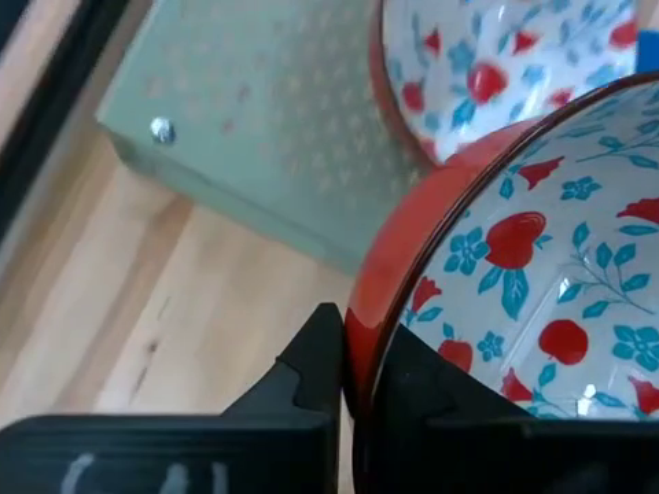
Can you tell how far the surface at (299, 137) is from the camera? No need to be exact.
0.20 m, roughly.
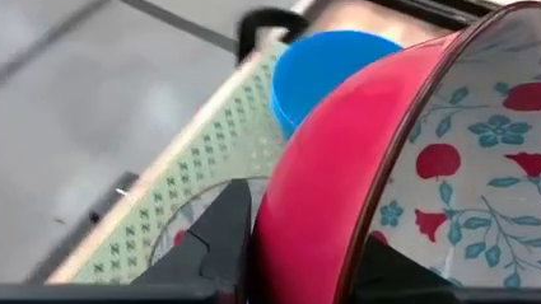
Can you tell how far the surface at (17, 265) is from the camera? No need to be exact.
1.21 m, roughly.
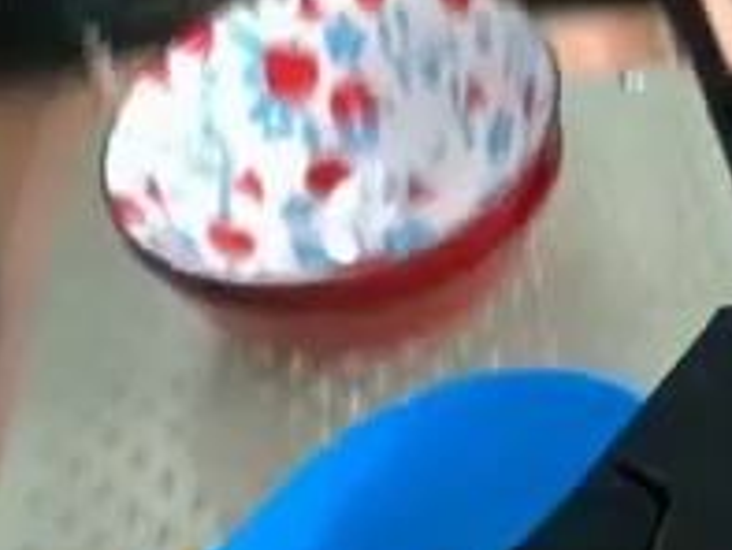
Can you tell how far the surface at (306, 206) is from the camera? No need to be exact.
0.37 m, roughly.
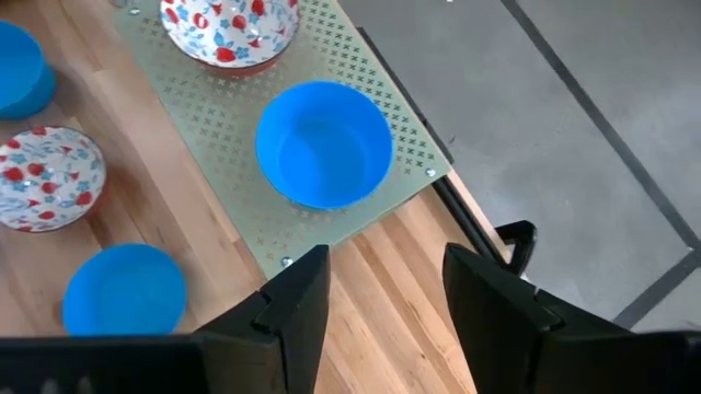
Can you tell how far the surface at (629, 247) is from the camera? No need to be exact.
1.55 m, roughly.
